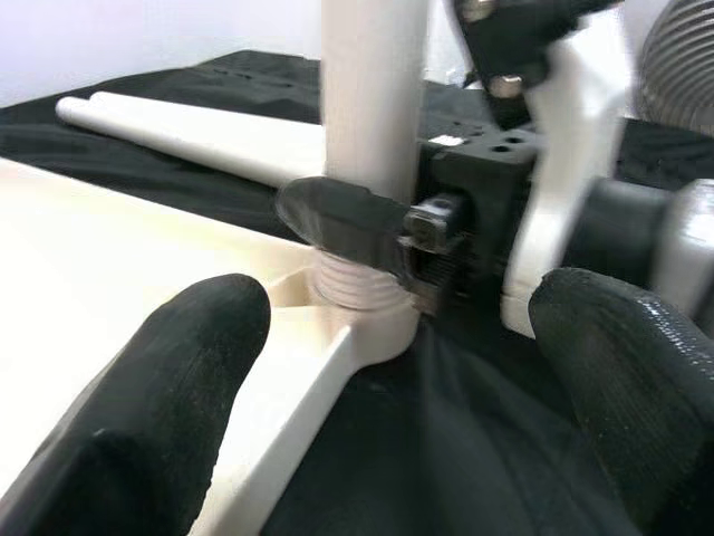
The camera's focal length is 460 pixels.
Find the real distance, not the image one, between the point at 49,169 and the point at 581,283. About 34.9 cm.
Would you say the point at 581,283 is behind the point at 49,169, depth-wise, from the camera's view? Nope.
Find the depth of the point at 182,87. About 45.3 cm.
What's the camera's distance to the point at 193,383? About 6.5 cm.
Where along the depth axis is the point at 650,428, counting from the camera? About 6.3 cm.
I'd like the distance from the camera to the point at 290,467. About 14.0 cm.
